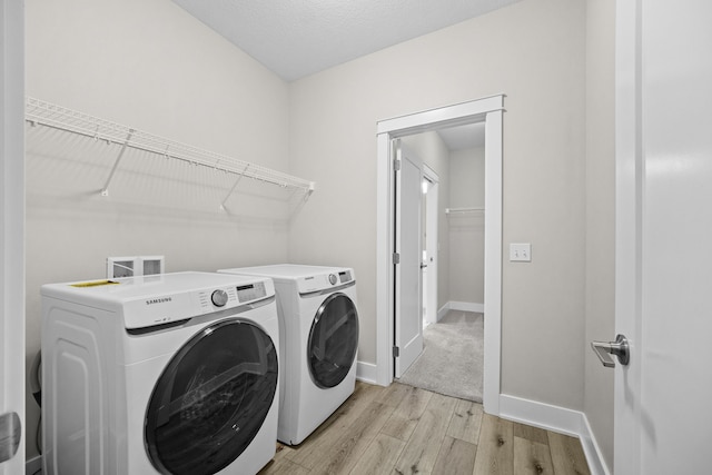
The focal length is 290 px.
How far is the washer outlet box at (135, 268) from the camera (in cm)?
157.7
